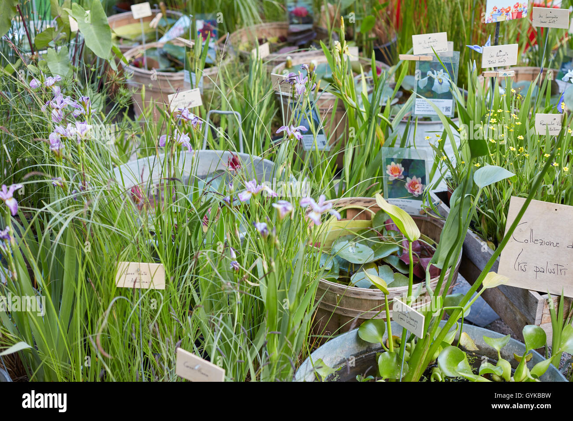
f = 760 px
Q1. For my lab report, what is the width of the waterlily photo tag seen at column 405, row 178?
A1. Something like 0.13 metres.

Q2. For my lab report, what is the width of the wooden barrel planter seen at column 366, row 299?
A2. Something like 0.38 metres.

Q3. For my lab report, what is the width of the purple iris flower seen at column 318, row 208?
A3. Something like 0.08 metres.

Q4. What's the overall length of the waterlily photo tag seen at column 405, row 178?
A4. 0.20 metres end to end.

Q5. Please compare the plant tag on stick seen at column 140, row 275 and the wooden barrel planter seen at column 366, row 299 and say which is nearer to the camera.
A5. Should be the plant tag on stick.

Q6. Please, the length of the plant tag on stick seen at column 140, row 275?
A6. About 0.10 metres, I think.

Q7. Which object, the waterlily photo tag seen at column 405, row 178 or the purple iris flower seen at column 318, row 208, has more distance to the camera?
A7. I think the waterlily photo tag.

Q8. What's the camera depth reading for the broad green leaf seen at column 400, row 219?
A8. Looks like 1.71 metres.

